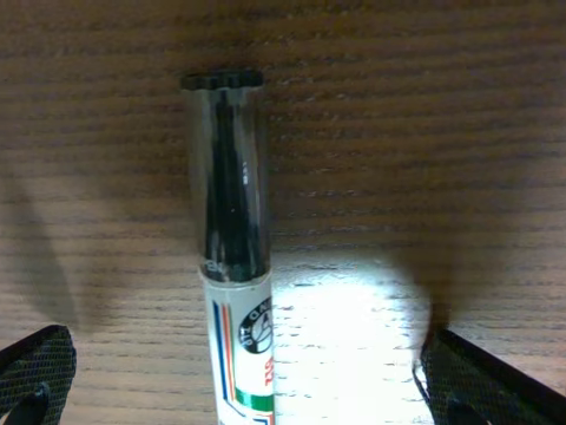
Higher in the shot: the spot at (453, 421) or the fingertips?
the fingertips
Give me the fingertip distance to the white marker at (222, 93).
62 mm
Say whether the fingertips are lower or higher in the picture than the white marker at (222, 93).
lower
